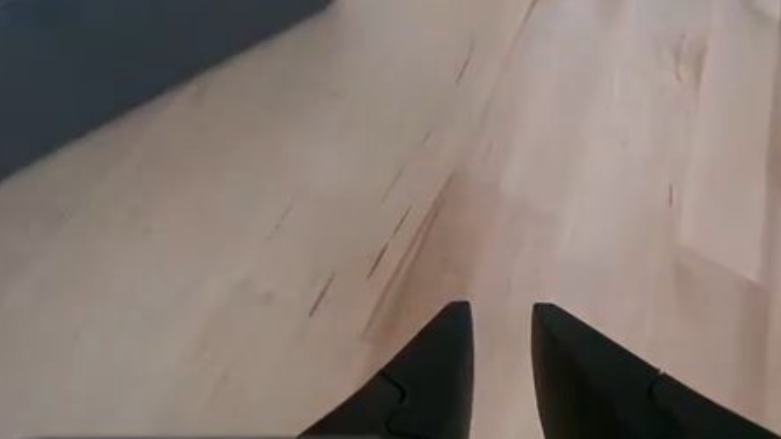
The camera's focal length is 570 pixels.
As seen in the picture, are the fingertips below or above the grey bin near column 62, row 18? below
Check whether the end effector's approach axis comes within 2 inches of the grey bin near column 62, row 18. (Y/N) N
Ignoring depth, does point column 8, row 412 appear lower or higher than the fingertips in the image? lower
